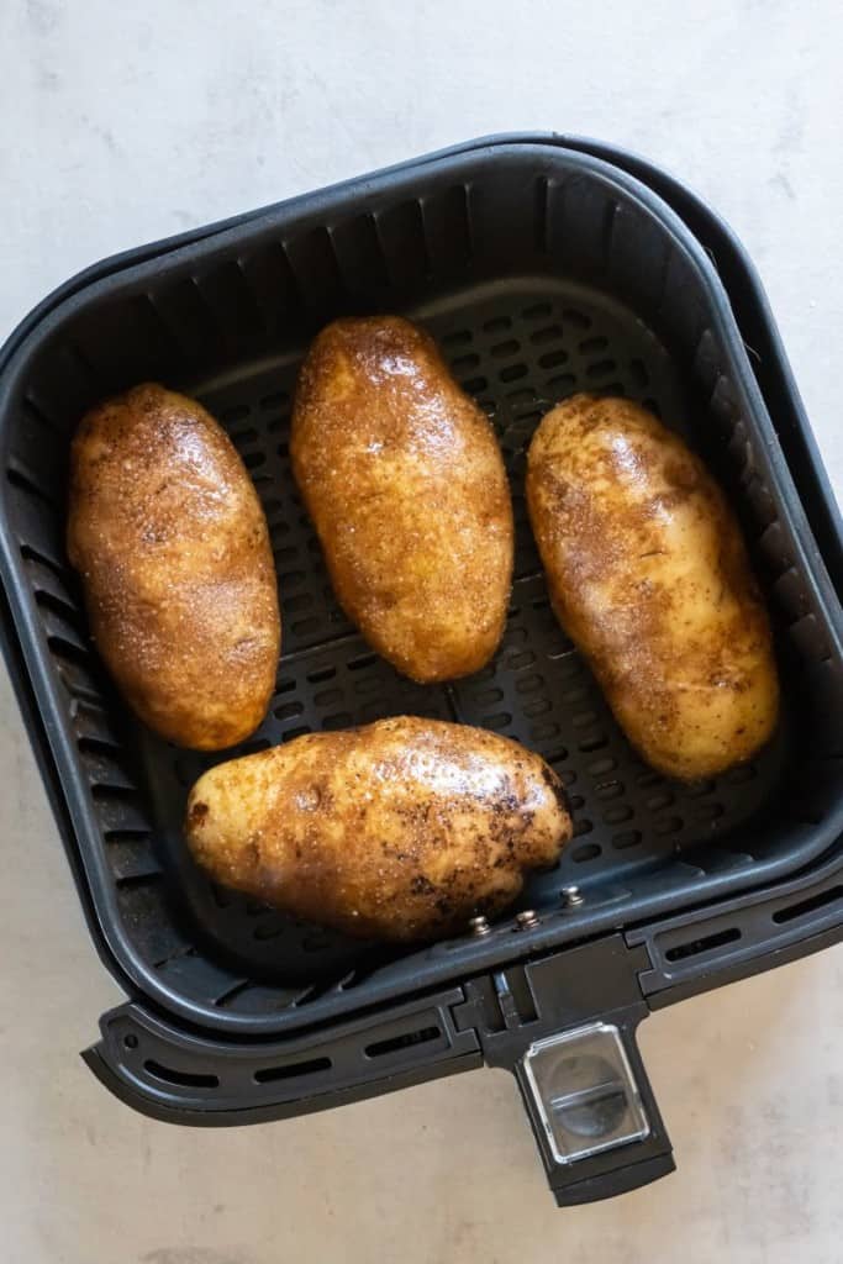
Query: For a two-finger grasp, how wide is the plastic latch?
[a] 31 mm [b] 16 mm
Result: [a] 31 mm
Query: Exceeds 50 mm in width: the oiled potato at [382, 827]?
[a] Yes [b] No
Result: [a] Yes
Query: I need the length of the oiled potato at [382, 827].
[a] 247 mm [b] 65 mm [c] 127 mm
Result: [c] 127 mm
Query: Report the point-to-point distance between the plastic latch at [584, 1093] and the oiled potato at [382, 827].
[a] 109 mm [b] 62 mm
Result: [a] 109 mm
